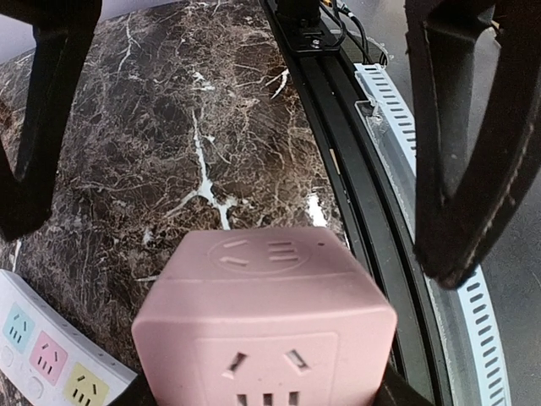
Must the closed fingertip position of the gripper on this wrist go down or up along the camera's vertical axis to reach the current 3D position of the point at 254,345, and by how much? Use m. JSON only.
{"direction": "up", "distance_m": 0.025}

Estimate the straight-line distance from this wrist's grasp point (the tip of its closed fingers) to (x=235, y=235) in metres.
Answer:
0.045

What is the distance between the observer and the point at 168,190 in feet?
0.840

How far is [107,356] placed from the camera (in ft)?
0.595

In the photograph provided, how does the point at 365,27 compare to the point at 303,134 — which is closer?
the point at 303,134

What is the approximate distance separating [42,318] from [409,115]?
413mm

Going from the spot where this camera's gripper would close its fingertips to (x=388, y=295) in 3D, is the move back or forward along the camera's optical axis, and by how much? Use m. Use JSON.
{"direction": "forward", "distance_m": 0.120}

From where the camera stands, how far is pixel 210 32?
1.216 feet

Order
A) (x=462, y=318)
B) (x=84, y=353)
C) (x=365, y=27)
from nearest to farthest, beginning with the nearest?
(x=84, y=353), (x=462, y=318), (x=365, y=27)

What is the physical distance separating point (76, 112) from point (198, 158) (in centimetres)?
19.6

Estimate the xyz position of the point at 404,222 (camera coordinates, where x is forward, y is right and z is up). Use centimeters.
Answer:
(23.9, 12.6, -1.6)

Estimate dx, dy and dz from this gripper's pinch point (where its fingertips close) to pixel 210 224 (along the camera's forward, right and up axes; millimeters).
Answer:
(150, -48, 37)

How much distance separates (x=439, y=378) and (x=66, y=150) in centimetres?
44.0

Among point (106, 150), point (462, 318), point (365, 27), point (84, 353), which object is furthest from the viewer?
point (365, 27)

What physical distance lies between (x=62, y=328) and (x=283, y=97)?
1.013 feet

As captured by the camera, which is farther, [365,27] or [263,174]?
[365,27]

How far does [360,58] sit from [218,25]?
0.705ft

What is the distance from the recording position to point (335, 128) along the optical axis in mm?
286

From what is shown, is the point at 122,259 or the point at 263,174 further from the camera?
the point at 263,174

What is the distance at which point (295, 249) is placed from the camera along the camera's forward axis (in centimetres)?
8.6

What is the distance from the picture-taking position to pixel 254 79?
319mm

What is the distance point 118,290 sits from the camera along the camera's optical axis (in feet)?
0.707

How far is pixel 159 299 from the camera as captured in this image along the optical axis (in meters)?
0.061

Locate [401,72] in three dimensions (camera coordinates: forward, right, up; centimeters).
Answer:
(33.0, 18.5, 17.6)

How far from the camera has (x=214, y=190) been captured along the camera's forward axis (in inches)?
10.06

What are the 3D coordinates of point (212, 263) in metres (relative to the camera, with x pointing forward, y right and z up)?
(0.078, -0.014, -0.016)

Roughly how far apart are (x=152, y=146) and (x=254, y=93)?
12.5cm
